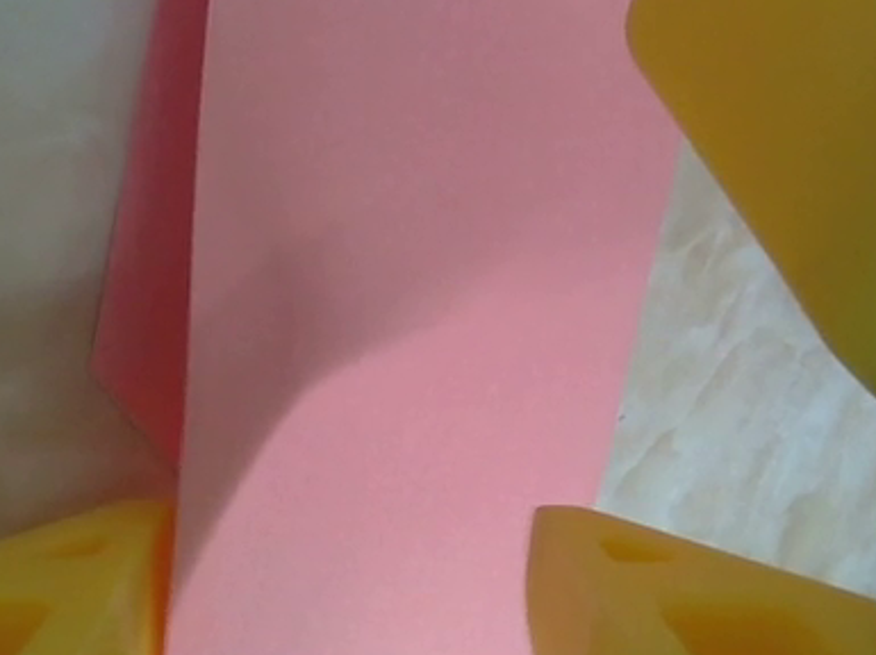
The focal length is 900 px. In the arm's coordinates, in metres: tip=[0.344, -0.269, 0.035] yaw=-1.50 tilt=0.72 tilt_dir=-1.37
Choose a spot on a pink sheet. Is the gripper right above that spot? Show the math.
Pink sheet: at (438, 144)
Going straight down, the gripper lands at: (252, 462)
Gap right in the picture ≈ 0.028 m
Gap up in the picture ≈ 0.035 m
Picture right, in the arm's axes = (cos(yaw), sin(yaw)) = (cos(-1.50), sin(-1.50)) = (0.071, -0.997)
Picture up, in the arm's axes = (-sin(yaw), cos(yaw)) = (0.997, 0.071)
Move = gap right · picture right + gap up · picture up = 0.028 · (0.071, -0.997) + 0.035 · (0.997, 0.071) = (0.037, -0.025) m
New position = tip + move = (0.344, -0.269) + (0.037, -0.025) = (0.381, -0.294) m
Length of the move = √(0.037² + (-0.025)²) = 0.045 m
Lined up (within 0.02 m)? 0.045 ≥ 0.02, so no
